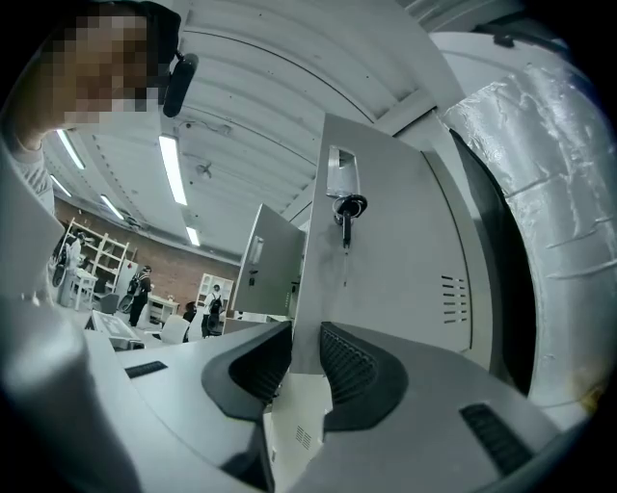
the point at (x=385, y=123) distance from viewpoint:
88.9 centimetres
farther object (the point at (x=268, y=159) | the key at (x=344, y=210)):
the point at (x=268, y=159)
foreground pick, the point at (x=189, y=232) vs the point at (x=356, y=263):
the point at (x=356, y=263)
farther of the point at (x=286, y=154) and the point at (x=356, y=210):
the point at (x=286, y=154)
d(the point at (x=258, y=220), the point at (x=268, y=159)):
134.1 centimetres
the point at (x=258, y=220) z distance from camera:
54.4 centimetres
